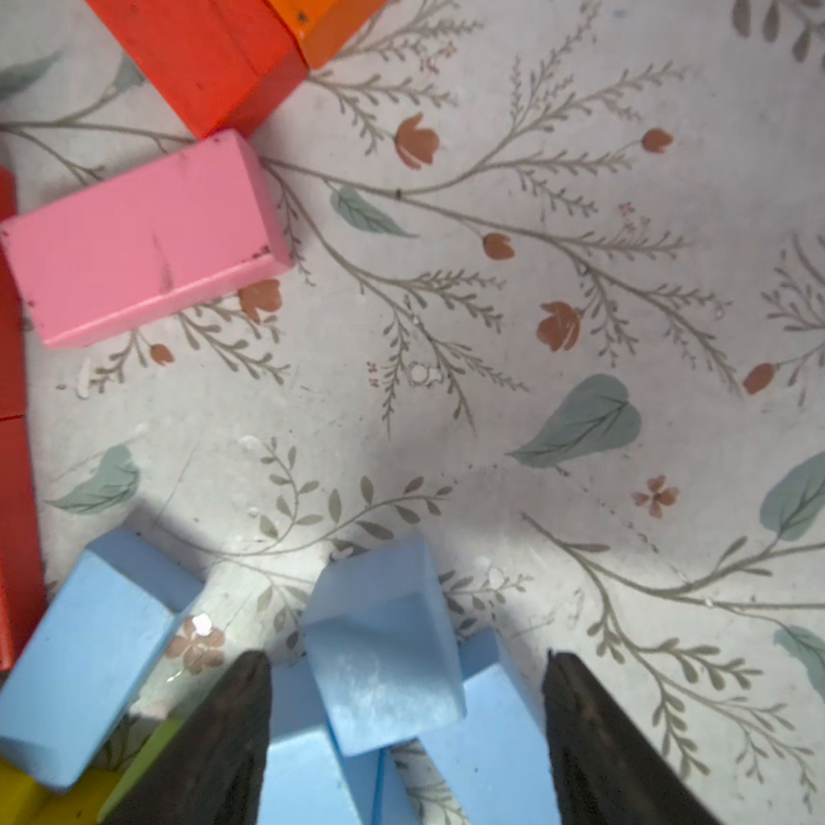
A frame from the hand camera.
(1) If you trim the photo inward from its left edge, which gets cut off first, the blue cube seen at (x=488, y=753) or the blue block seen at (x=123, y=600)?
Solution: The blue block
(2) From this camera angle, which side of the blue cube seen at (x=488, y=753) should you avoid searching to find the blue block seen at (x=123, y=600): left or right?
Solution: Right
